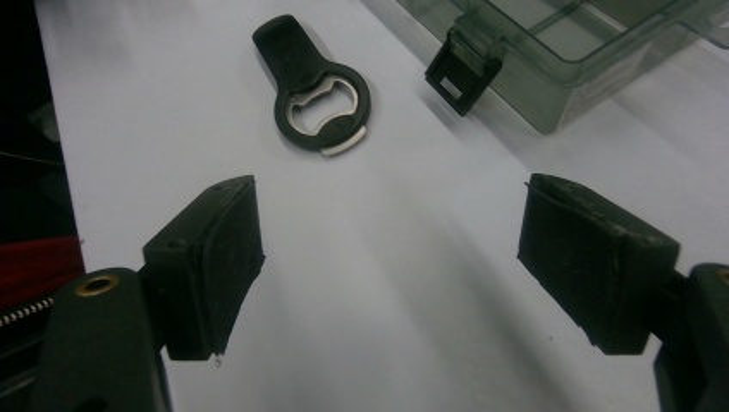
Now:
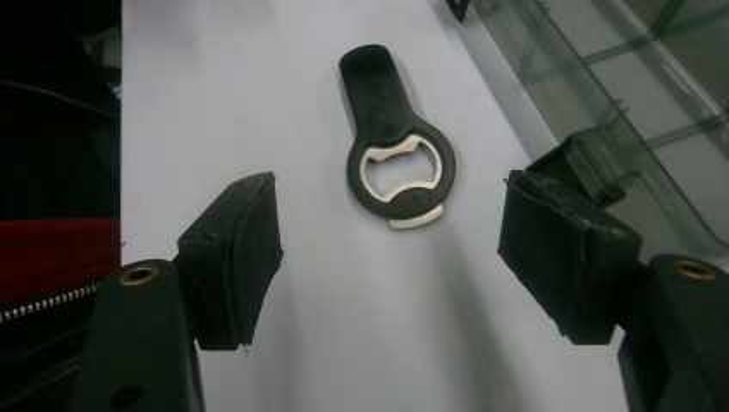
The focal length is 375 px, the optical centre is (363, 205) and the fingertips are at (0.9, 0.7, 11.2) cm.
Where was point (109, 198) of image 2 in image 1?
[61, 221]
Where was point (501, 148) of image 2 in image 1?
[407, 70]
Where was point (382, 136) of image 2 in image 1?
[301, 84]
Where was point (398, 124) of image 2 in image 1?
[312, 71]
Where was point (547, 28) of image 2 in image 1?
out of view
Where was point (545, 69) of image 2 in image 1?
[431, 0]
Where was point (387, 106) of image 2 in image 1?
[300, 59]
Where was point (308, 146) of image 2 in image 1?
[239, 112]
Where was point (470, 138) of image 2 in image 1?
[379, 70]
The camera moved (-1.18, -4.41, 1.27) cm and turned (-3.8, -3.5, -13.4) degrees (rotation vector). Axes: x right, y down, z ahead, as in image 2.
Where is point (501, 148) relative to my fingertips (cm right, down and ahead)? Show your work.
In image 1: (407, 70)
Lens distortion: small
Without the rotation = (407, 70) rotated by (3.8, 3.5, 13.4) degrees = (466, 57)
Disparity in y = 57 − 148 = -91 px
Pixels from centre = 57 − 205 = -148 px
Depth = (focal length × move down − pixels from centre × move ahead) / disparity = (375 × (-4.41) − (-148) × 1.27) / (-91) = (-1653.75 − (-187.96)) / (-91) = -1465.79 / (-91) = 16.1 cm
Right of the camera = (x − centre x) × depth / focal length = (501 − 363) × 16.1 / 375 = 5.9 cm
Down from the camera = (y − centre y) × depth / focal length = (148 − 205) × 16.1 / 375 = -2.4 cm
From the fingertips = (right, down, depth) − fingertips = (5.9, -2.4, 16.1) − (0.9, 0.7, 11.2) = (5.0, -3.1, 4.9) cm
Between the fingers? no
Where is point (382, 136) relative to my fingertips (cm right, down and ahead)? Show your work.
In image 1: (301, 84)
Lens distortion: small
Without the rotation = (301, 84) rotated by (3.8, 3.5, 13.4) degrees = (356, 48)
Disparity in y = 48 − 136 = -88 px
Pixels from centre = 48 − 205 = -157 px
Depth = (focal length × move down − pixels from centre × move ahead) / disparity = (375 × (-4.41) − (-157) × 1.27) / (-88) = (-1653.75 − (-199.39)) / (-88) = -1454.36 / (-88) = 16.5 cm
Right of the camera = (x − centre x) × depth / focal length = (382 − 363) × 16.5 / 375 = 0.8 cm
Down from the camera = (y − centre y) × depth / focal length = (136 − 205) × 16.5 / 375 = -3.0 cm
From the fingertips = (right, down, depth) − fingertips = (0.8, -3.0, 16.5) − (0.9, 0.7, 11.2) = (-0.1, -3.7, 5.3) cm
Between the fingers? no
